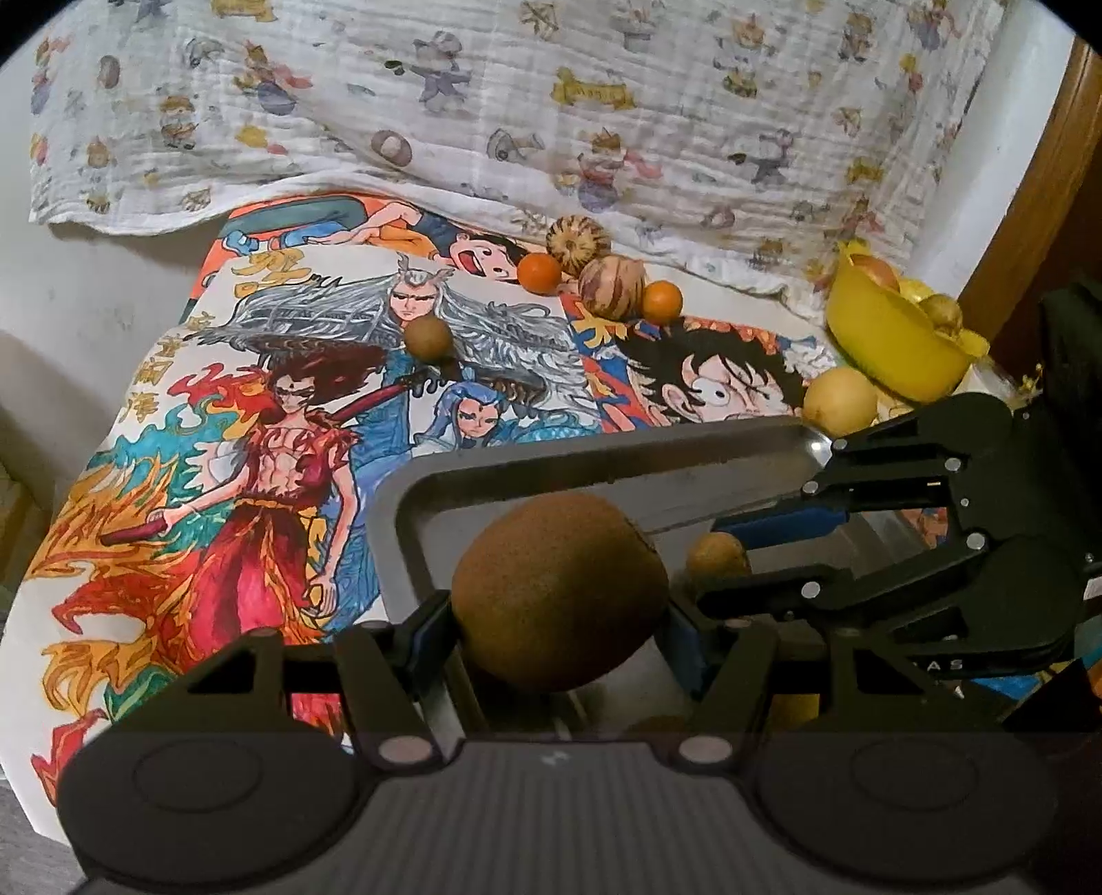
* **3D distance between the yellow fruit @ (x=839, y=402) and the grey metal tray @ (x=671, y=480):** 160 mm
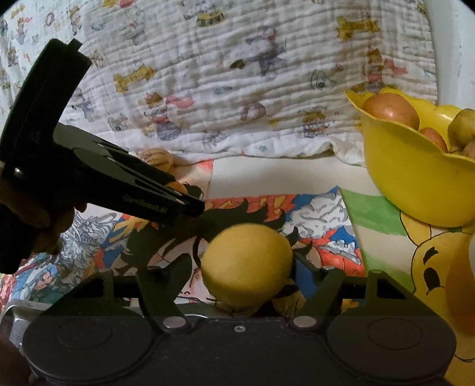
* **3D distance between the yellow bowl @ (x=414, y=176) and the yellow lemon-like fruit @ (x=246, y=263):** 154 mm
